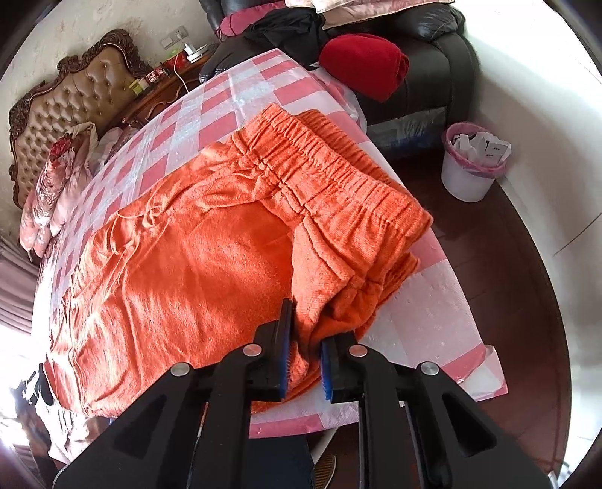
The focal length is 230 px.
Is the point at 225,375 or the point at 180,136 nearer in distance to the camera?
the point at 225,375

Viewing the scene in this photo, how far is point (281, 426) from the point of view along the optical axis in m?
0.112

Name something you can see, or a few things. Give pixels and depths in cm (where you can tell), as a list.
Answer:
- pink bag (473, 166): 52.4 cm
- fuzzy orange pants (210, 248): 15.0 cm
- black leather chair (440, 49)
- folded red blanket (365, 64): 39.9 cm
- stretchy ruffled waistband (339, 181): 12.1 cm
- brown padded headboard (72, 98)

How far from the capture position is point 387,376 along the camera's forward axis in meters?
0.062

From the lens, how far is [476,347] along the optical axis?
0.095 metres

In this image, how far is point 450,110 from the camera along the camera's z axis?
0.567 meters

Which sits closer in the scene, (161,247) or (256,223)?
(256,223)

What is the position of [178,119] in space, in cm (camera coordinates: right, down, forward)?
(-22.2, -23.4, 32.8)

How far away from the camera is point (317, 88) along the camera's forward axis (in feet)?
0.742

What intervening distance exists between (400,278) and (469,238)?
0.750 metres

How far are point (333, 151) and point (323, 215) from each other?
41 mm

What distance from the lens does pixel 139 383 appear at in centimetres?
13.6

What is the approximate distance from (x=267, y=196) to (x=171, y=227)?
0.091 meters

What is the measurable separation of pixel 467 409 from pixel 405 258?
86 millimetres

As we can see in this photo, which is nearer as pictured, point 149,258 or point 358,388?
point 358,388

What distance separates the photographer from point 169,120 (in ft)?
1.149

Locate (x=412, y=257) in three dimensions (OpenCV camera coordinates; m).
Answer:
(0.060, 0.004, 0.117)

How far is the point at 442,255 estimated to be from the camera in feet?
0.398
